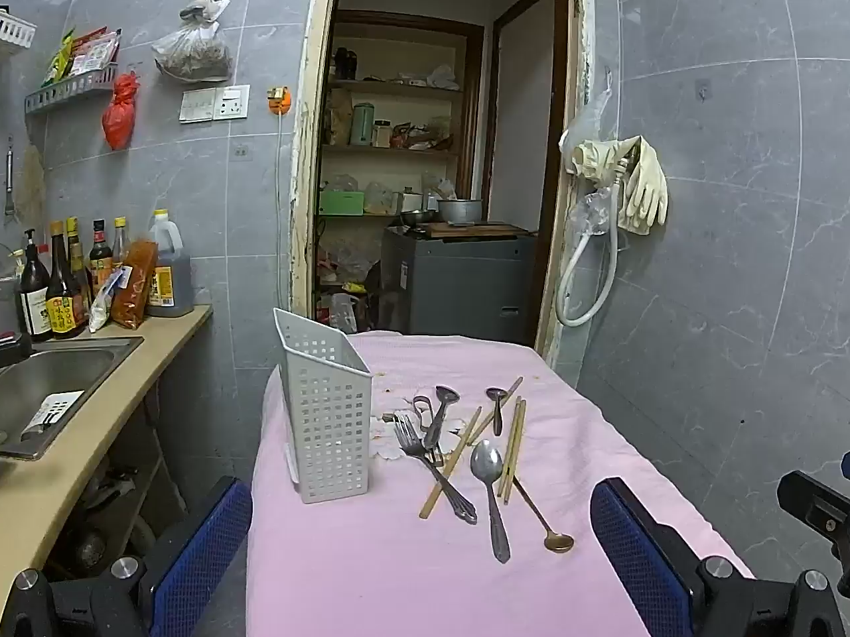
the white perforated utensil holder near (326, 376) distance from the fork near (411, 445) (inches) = 7.5
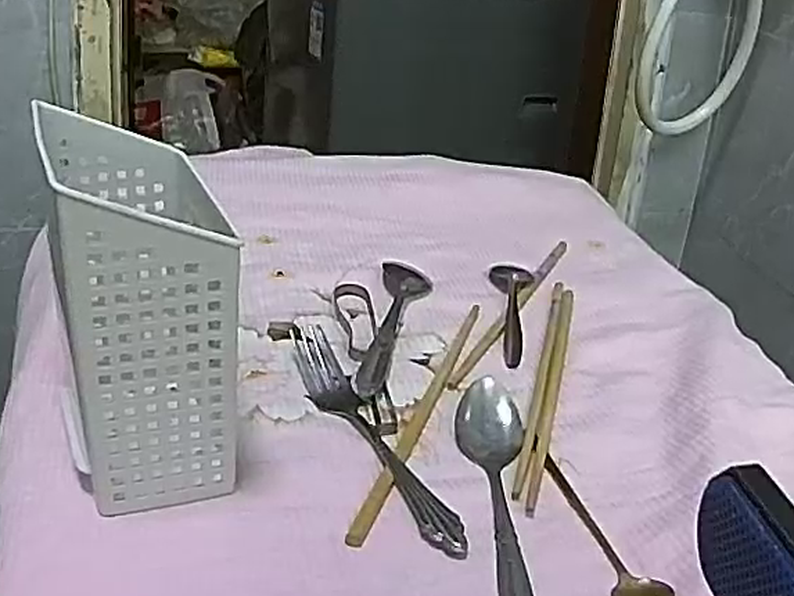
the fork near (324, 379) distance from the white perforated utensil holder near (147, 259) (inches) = 7.5
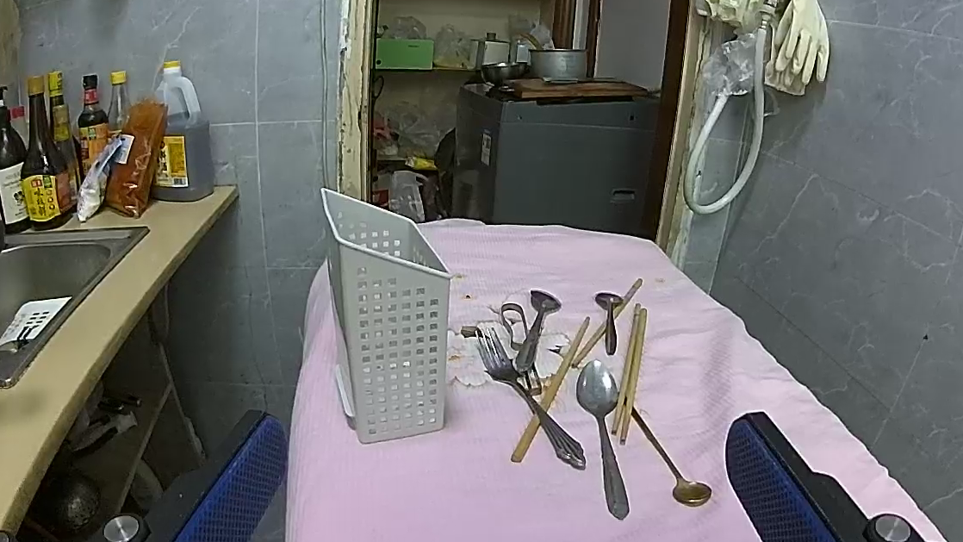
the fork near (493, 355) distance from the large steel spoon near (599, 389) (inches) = 4.4
